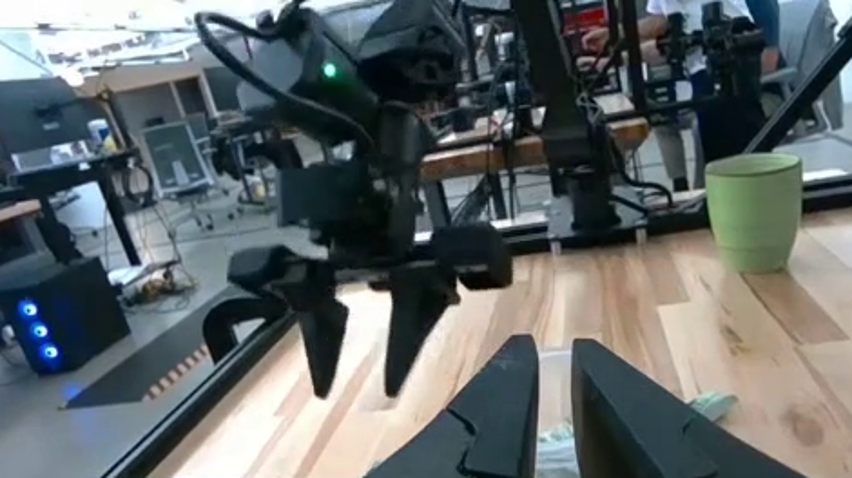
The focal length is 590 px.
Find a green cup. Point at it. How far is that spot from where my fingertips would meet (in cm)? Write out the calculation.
Where the fingertips would meet: pixel (561, 370), depth ≈ 11.0 cm
Green cup: pixel (753, 180), depth ≈ 54.4 cm
Forward = object depth - fingertip depth = 54.4 - 11.0 = 43.4 cm
Right of the fingertips ≈ 21.9 cm
Down from the fingertips ≈ -10.1 cm
Straight-line distance = sqrt(forward^2 + right^2 + down^2) = sqrt(43.4^2 + 21.9^2 + (-10.1)^2) = 49.7 cm
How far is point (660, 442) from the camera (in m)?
0.07
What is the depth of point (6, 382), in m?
2.88
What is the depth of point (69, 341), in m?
2.87
